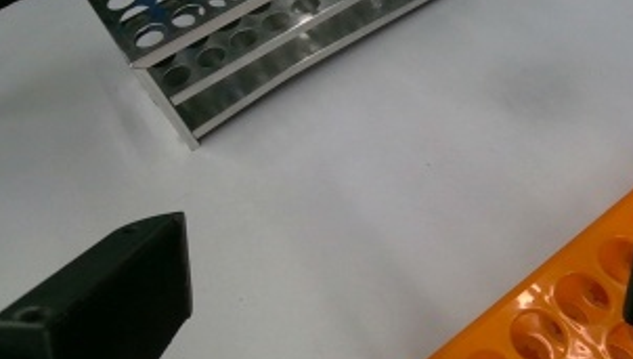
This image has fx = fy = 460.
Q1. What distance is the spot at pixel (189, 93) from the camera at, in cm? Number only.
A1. 27.7

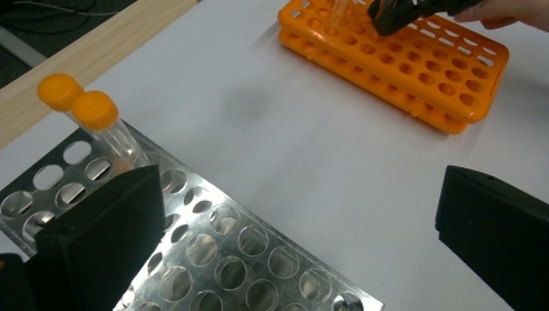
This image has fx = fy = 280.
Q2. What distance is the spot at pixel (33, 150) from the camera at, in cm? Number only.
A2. 27.7

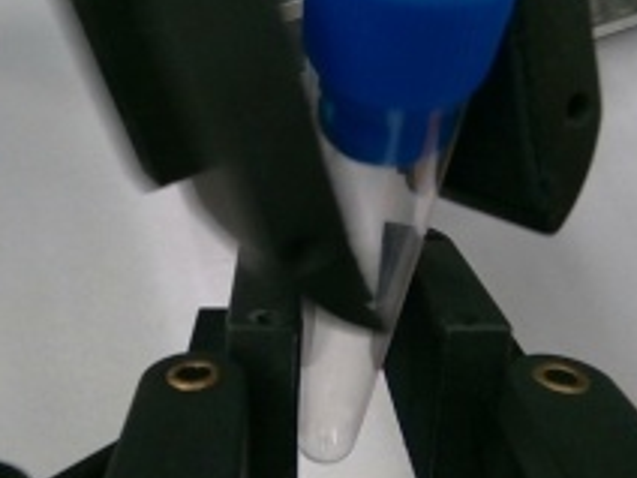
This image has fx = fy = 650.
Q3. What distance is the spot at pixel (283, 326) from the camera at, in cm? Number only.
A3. 7.4

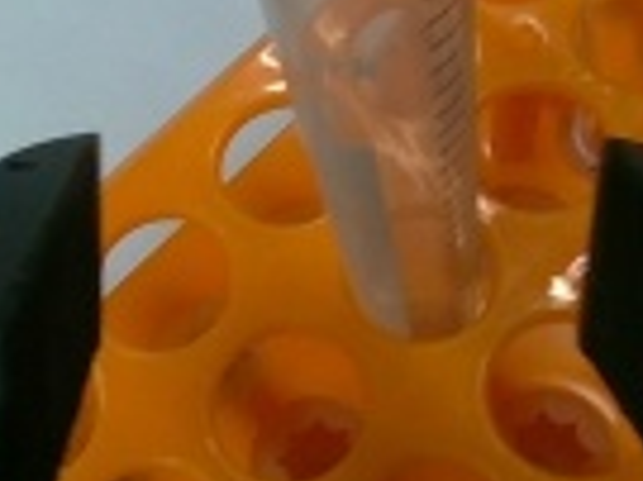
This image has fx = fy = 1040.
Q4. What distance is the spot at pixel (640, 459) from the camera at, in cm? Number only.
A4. 11.7

